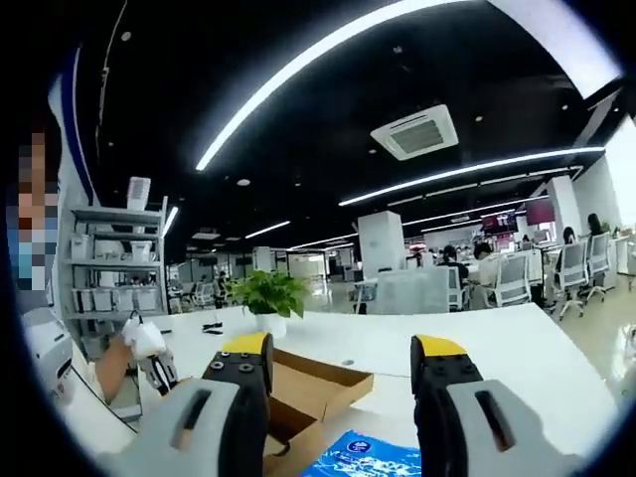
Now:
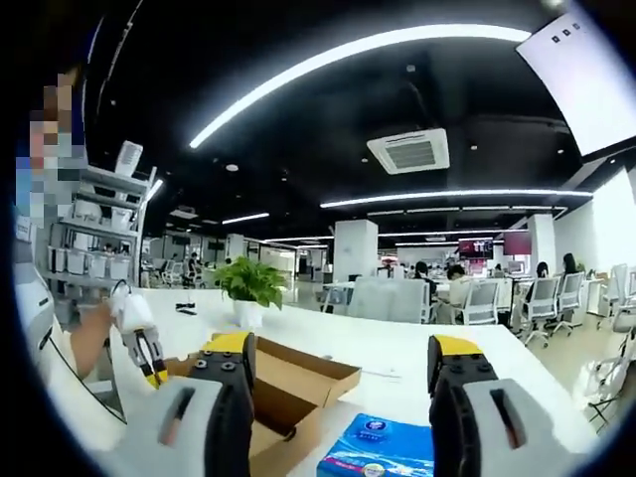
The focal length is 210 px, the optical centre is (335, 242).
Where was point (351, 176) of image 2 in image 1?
[363, 170]
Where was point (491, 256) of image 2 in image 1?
[516, 229]
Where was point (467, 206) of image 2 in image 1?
[484, 180]
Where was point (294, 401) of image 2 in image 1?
[296, 414]
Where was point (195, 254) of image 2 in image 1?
[223, 273]
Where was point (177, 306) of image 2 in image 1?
[204, 327]
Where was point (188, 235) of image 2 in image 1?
[214, 255]
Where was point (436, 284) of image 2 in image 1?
[466, 266]
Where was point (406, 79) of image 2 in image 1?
[396, 62]
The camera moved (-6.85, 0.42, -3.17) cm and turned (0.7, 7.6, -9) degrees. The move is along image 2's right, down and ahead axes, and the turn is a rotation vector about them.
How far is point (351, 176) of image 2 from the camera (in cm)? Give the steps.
In image 1: (363, 170)
Lens distortion: small
With the camera's turn undone = (363, 170) rotated by (-0.7, -7.6, 9) degrees = (346, 177)
Disparity in x = 346 − 351 = -5 px, too small to triangulate
Depth by eye ≈ 344.9 cm
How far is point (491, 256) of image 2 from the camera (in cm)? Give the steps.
In image 1: (516, 229)
Lens distortion: too large to triangulate
Depth by eye ≈ 268.4 cm
